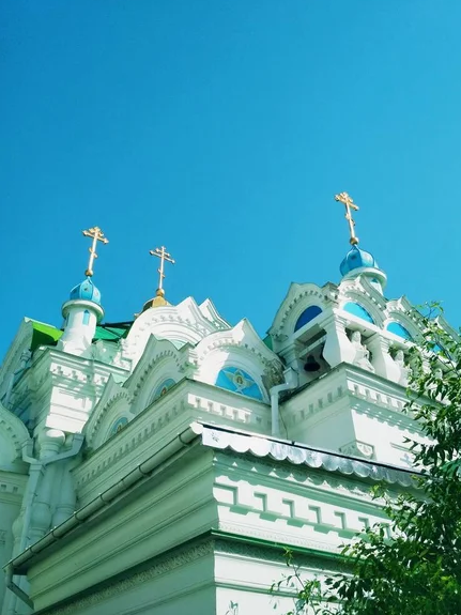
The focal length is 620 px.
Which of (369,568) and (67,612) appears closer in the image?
(369,568)

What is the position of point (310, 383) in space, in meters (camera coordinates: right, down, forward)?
(1.46, 1.39, 11.26)

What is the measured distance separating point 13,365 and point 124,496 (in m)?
14.3

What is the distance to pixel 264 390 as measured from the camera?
40.9 feet

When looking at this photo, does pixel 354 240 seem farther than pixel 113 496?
Yes

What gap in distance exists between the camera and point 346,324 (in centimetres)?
1227

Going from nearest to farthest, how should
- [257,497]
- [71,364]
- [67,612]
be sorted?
[257,497], [67,612], [71,364]

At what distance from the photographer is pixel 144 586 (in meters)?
5.53

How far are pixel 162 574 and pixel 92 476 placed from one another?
26.9 ft

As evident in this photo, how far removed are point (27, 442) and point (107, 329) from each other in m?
5.41

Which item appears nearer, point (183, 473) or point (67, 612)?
point (183, 473)

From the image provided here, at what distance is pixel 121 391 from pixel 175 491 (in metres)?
8.07

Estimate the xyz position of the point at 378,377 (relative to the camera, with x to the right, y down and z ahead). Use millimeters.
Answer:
(2611, 1232, 10914)

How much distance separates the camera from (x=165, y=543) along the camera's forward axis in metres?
5.57

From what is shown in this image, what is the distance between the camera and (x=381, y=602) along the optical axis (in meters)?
3.59

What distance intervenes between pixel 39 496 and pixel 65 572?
6.11m

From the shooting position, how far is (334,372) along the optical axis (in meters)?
10.7

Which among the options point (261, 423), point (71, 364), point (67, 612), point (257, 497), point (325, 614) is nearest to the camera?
point (325, 614)

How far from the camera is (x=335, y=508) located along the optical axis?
5.83 m

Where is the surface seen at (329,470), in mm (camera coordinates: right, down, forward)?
(942, 1540, 5843)

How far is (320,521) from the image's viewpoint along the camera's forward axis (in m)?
5.63

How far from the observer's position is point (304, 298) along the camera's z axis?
13516 millimetres

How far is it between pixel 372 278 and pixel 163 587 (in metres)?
12.8
